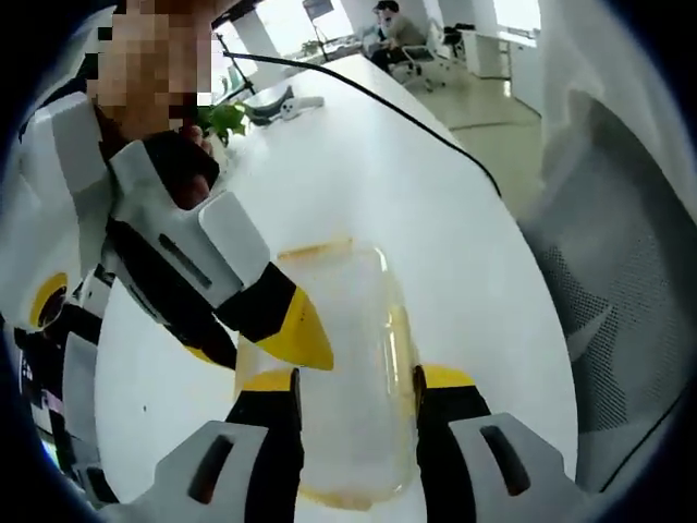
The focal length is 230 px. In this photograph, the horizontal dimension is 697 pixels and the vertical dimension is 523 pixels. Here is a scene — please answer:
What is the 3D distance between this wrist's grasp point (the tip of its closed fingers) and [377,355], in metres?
0.072

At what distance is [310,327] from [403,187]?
24.0 cm

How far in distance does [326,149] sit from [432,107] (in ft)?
7.397

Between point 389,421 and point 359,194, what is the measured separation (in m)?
0.261

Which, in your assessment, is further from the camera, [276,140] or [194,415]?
[276,140]

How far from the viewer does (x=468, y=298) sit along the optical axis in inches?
7.43

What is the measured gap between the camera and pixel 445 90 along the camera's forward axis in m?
2.103

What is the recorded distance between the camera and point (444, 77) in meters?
2.372

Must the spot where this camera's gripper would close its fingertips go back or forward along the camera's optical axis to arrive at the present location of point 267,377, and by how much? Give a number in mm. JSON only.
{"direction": "back", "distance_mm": 35}

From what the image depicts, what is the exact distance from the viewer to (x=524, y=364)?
0.142 meters

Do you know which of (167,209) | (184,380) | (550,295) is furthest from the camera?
(184,380)

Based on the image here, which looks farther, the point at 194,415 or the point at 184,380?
the point at 184,380

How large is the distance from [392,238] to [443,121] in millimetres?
2097

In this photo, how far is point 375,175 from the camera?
1.010 ft

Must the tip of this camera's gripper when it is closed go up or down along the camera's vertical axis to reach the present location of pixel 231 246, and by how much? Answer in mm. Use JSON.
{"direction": "up", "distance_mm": 55}

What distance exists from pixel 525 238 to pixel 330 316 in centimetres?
22.9

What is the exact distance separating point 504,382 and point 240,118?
0.658 metres

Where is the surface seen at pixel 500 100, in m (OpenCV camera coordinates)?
(1.674, -1.848, 1.751)

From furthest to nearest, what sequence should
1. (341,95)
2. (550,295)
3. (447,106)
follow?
(447,106) → (341,95) → (550,295)

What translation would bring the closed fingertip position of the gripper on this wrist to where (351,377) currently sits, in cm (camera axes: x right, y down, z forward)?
(0.0, 4.9, 5.8)

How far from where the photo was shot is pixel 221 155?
44.5 centimetres

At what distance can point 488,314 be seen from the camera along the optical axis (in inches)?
6.90

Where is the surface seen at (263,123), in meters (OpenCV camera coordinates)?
(-0.291, -0.443, 0.601)

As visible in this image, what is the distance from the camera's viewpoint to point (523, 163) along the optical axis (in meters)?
1.249

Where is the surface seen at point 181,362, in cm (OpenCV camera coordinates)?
(-25.0, 14.4, 24.2)

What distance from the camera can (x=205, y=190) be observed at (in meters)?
0.068
